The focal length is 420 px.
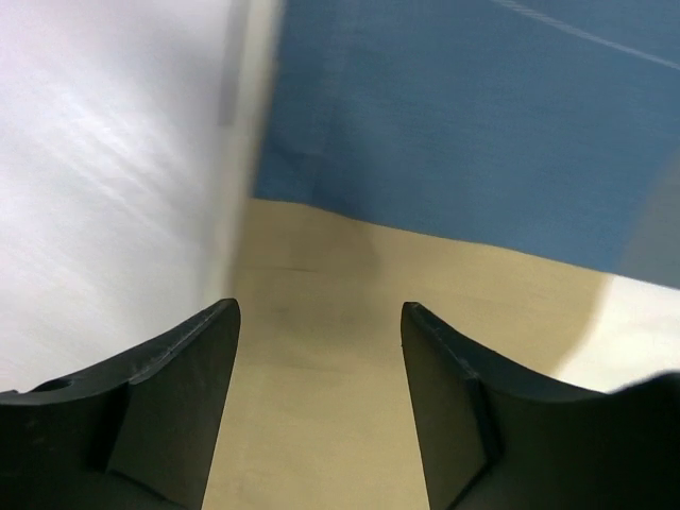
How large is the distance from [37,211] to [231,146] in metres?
0.071

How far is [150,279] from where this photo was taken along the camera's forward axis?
16.0 centimetres

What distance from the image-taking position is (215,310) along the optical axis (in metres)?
0.129

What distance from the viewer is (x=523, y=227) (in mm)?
181

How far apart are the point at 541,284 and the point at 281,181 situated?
0.131m

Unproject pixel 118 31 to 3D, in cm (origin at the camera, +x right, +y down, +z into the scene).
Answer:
(-6.6, -7.0, 12.4)

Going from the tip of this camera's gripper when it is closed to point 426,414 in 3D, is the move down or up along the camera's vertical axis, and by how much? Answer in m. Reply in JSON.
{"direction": "down", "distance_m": 0.024}

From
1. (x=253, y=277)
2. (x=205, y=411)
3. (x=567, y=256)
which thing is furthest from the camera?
(x=567, y=256)

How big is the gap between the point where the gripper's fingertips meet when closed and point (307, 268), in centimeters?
2.5

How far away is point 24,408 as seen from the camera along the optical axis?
48 millimetres

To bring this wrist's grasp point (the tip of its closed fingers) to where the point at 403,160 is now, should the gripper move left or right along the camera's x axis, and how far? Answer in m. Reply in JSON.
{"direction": "right", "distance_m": 0.031}

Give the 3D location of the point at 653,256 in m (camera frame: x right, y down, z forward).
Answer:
(0.156, -0.003, 0.201)

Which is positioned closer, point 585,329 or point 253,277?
point 253,277

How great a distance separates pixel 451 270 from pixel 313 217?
0.067 m

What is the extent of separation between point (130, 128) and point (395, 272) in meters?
0.114

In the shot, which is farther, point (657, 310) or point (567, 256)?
point (657, 310)

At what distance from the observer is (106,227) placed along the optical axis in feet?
0.488

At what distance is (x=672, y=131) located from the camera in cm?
17.4

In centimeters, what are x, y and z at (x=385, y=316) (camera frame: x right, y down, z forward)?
(2.2, 2.4, 18.7)

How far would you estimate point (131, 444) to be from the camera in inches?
2.88

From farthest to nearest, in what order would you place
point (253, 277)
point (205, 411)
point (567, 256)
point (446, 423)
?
1. point (567, 256)
2. point (253, 277)
3. point (205, 411)
4. point (446, 423)

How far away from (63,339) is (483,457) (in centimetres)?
16.5

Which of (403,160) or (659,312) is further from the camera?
(659,312)

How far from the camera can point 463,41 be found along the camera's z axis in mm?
143

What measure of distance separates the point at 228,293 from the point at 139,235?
4.0 centimetres

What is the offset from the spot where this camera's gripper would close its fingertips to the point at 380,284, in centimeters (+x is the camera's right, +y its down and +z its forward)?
(2.5, -0.7, 3.0)

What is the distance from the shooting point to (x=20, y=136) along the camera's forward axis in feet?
0.431
